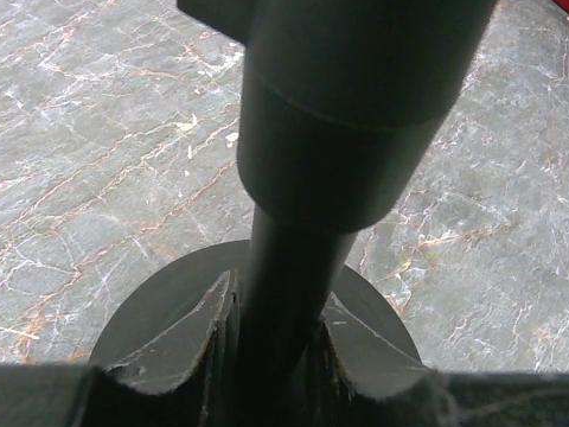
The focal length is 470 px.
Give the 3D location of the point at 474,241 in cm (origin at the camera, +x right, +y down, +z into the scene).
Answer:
(8.4, 1.2, 20.5)

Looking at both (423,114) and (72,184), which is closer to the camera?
(423,114)

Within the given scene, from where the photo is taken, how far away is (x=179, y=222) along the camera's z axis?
19.5 cm

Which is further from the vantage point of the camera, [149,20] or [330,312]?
[149,20]

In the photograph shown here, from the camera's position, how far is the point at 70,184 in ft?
0.658

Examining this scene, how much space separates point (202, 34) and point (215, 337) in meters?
0.224

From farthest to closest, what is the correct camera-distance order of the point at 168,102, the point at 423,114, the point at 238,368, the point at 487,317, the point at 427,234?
the point at 168,102, the point at 427,234, the point at 487,317, the point at 238,368, the point at 423,114

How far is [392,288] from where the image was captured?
0.613ft

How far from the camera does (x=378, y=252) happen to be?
0.646ft

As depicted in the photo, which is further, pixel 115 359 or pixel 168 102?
pixel 168 102

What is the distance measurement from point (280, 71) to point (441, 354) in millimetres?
148

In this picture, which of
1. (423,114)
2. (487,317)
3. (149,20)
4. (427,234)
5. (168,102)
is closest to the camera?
(423,114)

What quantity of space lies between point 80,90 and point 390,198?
0.700 feet

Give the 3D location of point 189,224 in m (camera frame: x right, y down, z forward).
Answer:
(-0.040, 0.005, 0.195)

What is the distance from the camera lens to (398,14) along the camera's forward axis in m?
0.047

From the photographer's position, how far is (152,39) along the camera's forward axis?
26.6cm

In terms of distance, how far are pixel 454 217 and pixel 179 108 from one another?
143mm

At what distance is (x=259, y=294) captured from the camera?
0.312 feet

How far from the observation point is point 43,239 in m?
0.184

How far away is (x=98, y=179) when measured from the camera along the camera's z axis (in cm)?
20.4

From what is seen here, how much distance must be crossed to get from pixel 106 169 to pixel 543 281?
19.7 centimetres

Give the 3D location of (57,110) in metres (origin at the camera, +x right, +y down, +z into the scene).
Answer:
(-0.111, -0.050, 0.226)

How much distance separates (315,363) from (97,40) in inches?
9.04
